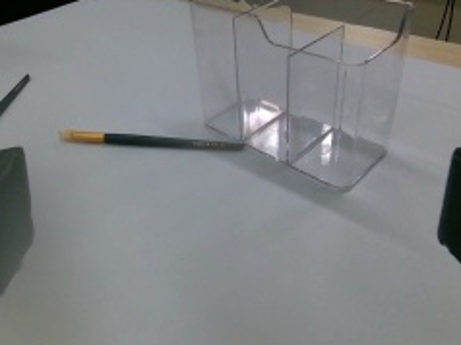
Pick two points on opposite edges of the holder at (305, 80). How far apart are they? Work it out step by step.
Physical span ≈ 13.0 cm
Edges: (198, 64), (395, 99)
Apparent span = √((395 - 198)² + (99 - 64)²) = 200 px
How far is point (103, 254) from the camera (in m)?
0.23
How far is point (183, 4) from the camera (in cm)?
60.0
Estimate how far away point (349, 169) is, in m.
0.24
